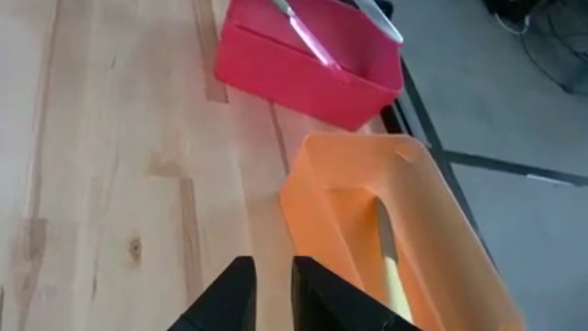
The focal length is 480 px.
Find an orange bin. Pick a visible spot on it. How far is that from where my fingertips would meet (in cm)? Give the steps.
Where the fingertips would meet: pixel (284, 284), depth ~ 10.9 cm
Orange bin: pixel (351, 168), depth ~ 42.7 cm
Ahead = object depth - fingertip depth = 42.7 - 10.9 = 31.8 cm
Right of the fingertips ~ 9.2 cm
Down from the fingertips ~ -5.0 cm
Total distance = sqrt(ahead**2 + right**2 + down**2) = sqrt(31.8**2 + 9.2**2 + (-5.0)**2) = 33.5 cm
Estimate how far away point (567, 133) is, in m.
2.502
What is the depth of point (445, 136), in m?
2.092
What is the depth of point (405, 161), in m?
0.425
